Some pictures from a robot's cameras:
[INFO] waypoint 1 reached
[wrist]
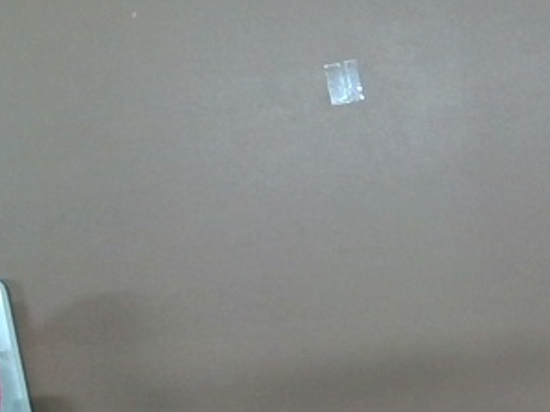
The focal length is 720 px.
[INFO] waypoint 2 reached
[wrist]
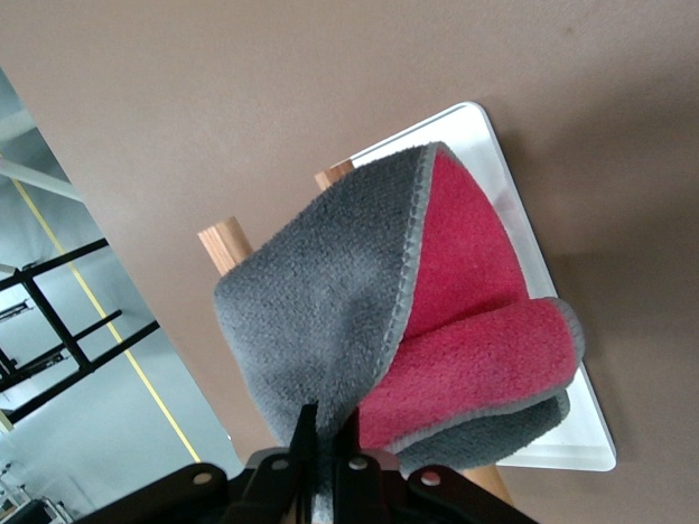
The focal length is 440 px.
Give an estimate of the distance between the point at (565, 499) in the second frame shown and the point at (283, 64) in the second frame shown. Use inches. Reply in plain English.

The 3D distance between the point at (565, 499) in the second frame shown and the point at (283, 64) in the second frame shown comes to 13.9 inches.

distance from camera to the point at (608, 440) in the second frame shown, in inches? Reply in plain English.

The camera is separated from the point at (608, 440) in the second frame shown by 10.2 inches.

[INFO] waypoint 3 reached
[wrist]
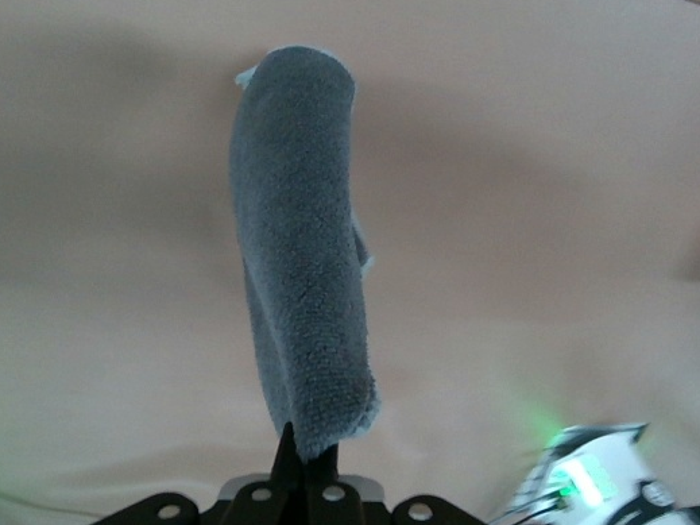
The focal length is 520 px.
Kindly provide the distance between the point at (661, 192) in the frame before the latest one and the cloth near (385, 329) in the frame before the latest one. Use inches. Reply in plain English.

Going straight from the point at (661, 192) in the frame before the latest one to the cloth near (385, 329) in the frame before the latest one covers 6.2 inches.

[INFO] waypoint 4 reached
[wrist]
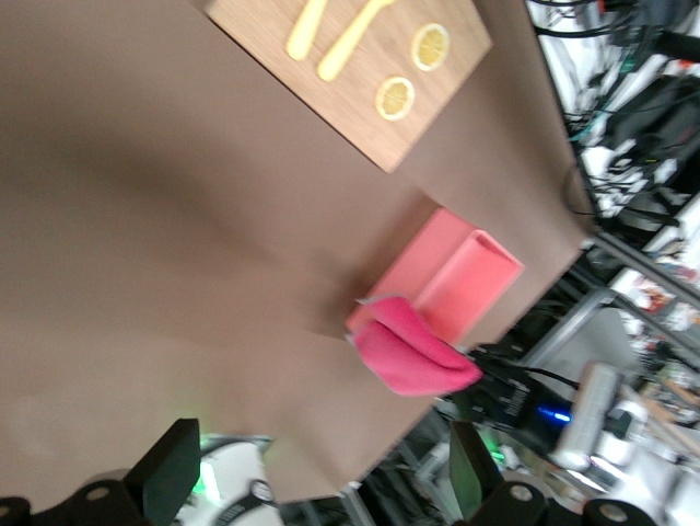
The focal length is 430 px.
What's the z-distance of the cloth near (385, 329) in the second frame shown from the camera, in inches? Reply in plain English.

As far as I can tell, the cloth near (385, 329) in the second frame shown is 5.1 inches from the camera.

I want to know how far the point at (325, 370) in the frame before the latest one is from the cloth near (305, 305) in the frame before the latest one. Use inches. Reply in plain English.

The direct distance between the point at (325, 370) in the frame before the latest one and the cloth near (305, 305) in the frame before the latest one works out to 0.7 inches.

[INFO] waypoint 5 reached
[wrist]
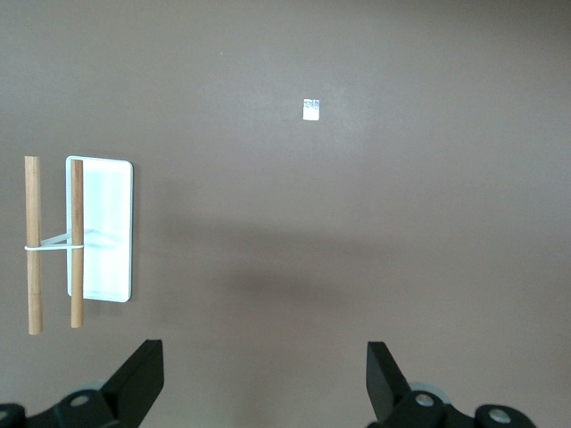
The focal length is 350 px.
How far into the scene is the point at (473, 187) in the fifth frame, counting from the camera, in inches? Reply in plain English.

The range from the camera to the point at (473, 187) in the fifth frame is 21.8 inches.

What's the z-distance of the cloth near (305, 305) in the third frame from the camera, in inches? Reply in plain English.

As far as I can tell, the cloth near (305, 305) in the third frame is 5.6 inches from the camera.

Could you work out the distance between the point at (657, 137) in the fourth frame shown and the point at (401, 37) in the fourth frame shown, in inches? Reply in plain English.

Measured point to point, the point at (657, 137) in the fourth frame shown and the point at (401, 37) in the fourth frame shown are 31.4 inches apart.

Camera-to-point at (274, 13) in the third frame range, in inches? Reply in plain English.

Seen from the camera, the point at (274, 13) in the third frame lies at a depth of 16.2 inches.

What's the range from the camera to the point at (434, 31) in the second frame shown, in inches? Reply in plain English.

The camera is separated from the point at (434, 31) in the second frame shown by 8.5 inches.

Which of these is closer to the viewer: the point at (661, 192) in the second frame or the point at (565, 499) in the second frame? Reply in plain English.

Weighing the point at (661, 192) in the second frame against the point at (565, 499) in the second frame for camera distance, the nearer is the point at (661, 192) in the second frame.

